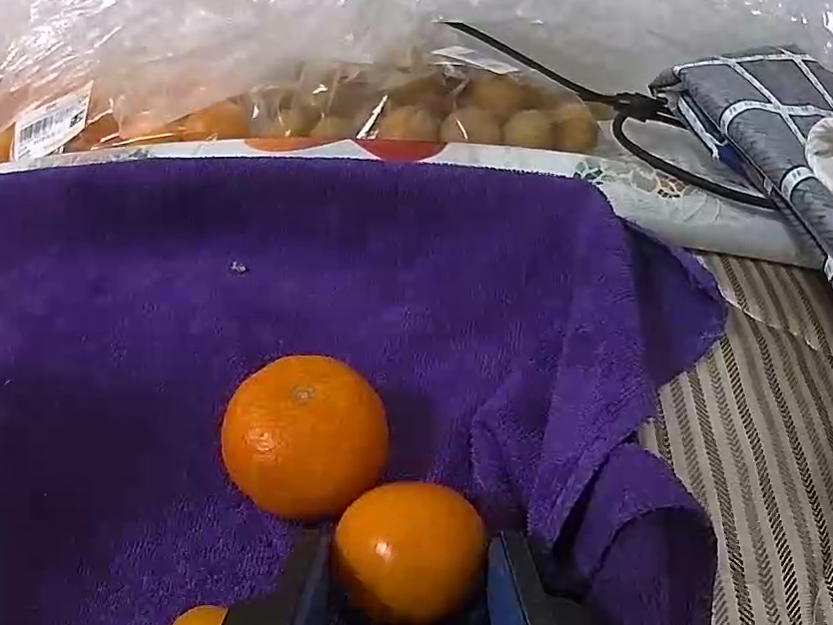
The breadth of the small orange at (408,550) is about 3 centimetres.
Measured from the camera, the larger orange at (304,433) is 13 centimetres away.
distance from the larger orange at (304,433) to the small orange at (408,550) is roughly 4 centimetres
